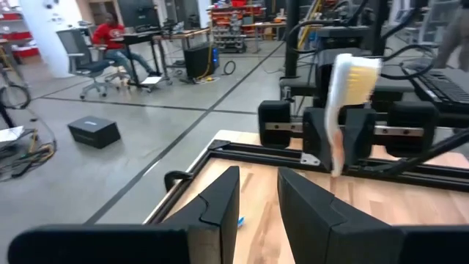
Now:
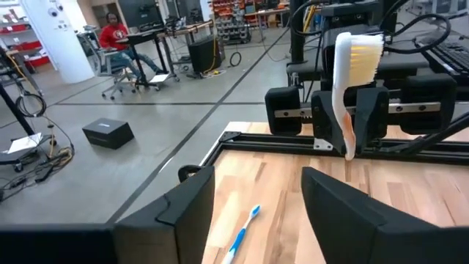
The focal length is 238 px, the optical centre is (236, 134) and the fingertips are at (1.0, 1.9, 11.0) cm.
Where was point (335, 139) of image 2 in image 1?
[323, 155]
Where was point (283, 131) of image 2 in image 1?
[272, 143]
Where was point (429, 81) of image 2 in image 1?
[414, 108]
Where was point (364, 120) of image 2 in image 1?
[352, 139]
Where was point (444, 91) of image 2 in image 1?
[427, 118]
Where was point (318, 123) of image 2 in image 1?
[307, 138]
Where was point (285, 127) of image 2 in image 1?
[274, 140]
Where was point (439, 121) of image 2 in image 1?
[421, 146]
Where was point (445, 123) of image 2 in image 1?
[426, 148]
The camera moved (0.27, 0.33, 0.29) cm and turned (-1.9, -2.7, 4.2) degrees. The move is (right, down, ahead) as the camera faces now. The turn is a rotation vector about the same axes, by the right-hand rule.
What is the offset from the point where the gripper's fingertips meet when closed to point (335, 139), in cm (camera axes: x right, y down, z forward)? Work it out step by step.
Same point in image 1: (323, 155)
Lens distortion: small
Corrected for the turn = (323, 155) rotated by (1.9, 2.7, -4.2) degrees = (337, 140)
Shift in x = 337 − 335 = 2 px, too small to triangulate
Depth ≈ 22.5 cm
Right of the camera = (x − centre x) × depth ÷ focal length = (335 − 236) × 22.5 ÷ 238 = 9.4 cm
Down from the camera = (y − centre y) × depth ÷ focal length = (139 − 134) × 22.5 ÷ 238 = 0.5 cm
Offset = (right, down, depth) − fingertips = (9.4, 0.5, 22.5) − (1.0, 1.9, 11.0) = (8.4, -1.4, 11.5) cm
If I closed now, would that point be between the fingertips? no
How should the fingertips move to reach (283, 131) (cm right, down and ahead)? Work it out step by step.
Same point in image 1: (272, 143)
Lens distortion: small
Corrected for the turn = (272, 143) rotated by (1.9, 2.7, -4.2) degrees = (284, 132)
Shift in x = 284 − 283 = 1 px, too small to triangulate
Depth ≈ 31.5 cm
Right of the camera = (x − centre x) × depth ÷ focal length = (283 − 236) × 31.5 ÷ 238 = 6.2 cm
Down from the camera = (y − centre y) × depth ÷ focal length = (131 − 134) × 31.5 ÷ 238 = -0.4 cm
Offset = (right, down, depth) − fingertips = (6.2, -0.4, 31.5) − (1.0, 1.9, 11.0) = (5.2, -2.3, 20.5) cm
If I closed now, would that point be between the fingertips? no
